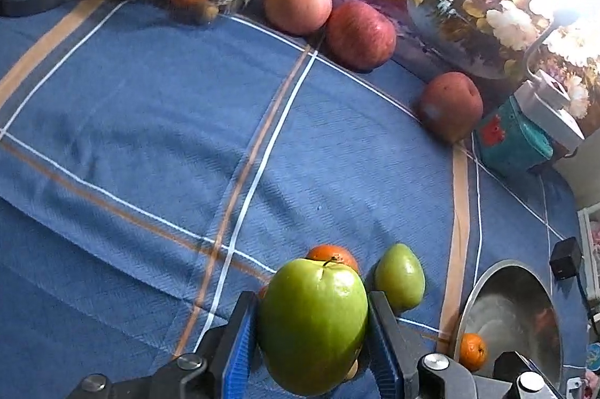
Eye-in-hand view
[INFO] gripper opening for the large green apple located at (312,325) (centimetres): 3.6
